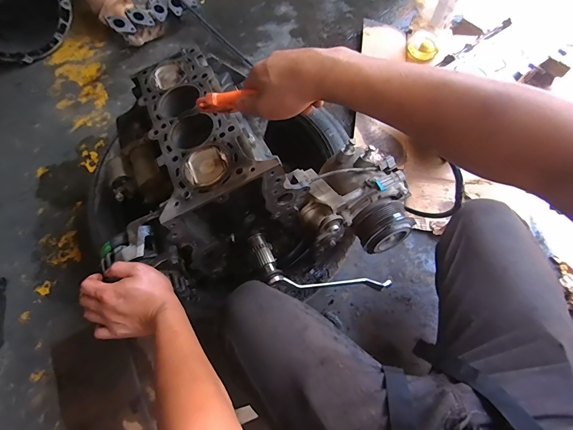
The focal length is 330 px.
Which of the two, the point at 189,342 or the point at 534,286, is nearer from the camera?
the point at 189,342

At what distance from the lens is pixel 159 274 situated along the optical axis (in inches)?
19.20

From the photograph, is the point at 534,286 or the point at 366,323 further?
the point at 366,323

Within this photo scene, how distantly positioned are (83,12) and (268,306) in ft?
4.177

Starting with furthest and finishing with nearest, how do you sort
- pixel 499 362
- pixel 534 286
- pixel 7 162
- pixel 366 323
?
pixel 7 162 > pixel 366 323 > pixel 534 286 > pixel 499 362

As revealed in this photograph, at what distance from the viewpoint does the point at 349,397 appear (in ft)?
1.419

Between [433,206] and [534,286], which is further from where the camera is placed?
[433,206]

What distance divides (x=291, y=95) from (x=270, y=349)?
359mm

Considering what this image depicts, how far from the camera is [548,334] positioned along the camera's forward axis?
0.440 metres

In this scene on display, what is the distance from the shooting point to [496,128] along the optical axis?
0.269 m

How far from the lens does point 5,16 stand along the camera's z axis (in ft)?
3.373

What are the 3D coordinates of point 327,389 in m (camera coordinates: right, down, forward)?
(0.055, 0.236, 0.432)

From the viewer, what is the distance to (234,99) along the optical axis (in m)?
0.428

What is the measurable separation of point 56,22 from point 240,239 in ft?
3.409

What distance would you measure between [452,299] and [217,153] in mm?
457

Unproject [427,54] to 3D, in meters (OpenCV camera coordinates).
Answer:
(0.479, -0.543, 1.113)

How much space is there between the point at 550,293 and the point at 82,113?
4.048ft

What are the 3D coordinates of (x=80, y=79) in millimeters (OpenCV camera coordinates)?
(-666, -436, 1090)

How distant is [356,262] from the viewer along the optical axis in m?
0.829

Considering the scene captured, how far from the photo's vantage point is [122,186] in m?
0.684

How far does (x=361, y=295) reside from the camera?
79.9 centimetres

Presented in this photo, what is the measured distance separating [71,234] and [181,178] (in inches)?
22.00

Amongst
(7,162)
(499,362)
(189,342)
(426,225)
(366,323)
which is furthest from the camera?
(7,162)
